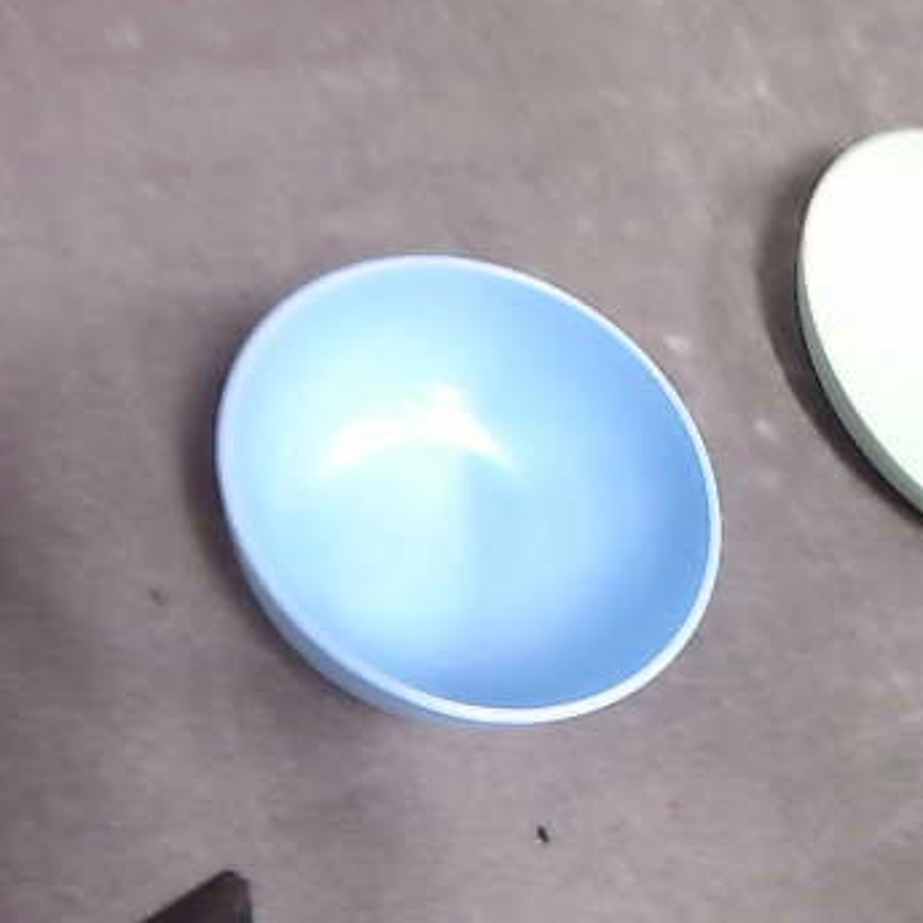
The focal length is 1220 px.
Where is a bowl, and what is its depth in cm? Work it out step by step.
Location: (465, 478)
Edges: (221, 489), (715, 489)
Size in the image = 715 − 221 = 494 px
Actual size ≈ 13.8 cm
Distance = focal length × actual size ÷ size in the image = 1220 × 13.8 ÷ 494 = 34.1 cm
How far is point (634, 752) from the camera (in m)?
0.369
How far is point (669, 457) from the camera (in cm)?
36.1
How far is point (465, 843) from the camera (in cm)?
33.6
